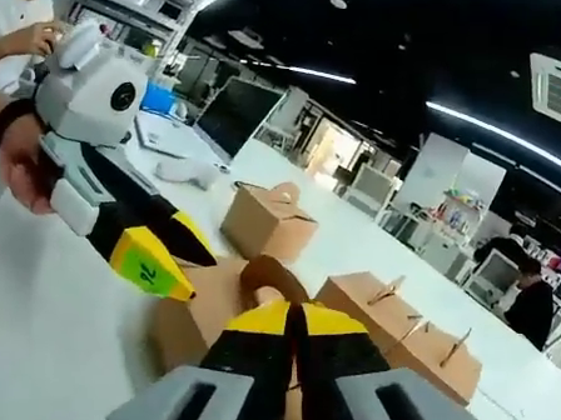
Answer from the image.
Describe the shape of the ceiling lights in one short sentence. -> The ceiling lights are long, thin straight strips.
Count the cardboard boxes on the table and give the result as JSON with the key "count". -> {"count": 3}
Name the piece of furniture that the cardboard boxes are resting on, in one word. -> Table
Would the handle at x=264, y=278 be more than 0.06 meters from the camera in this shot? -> Yes.
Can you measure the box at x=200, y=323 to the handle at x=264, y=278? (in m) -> 0.049 meters.
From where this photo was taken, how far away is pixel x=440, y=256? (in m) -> 2.591 meters.
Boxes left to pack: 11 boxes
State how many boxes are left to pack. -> 11 boxes
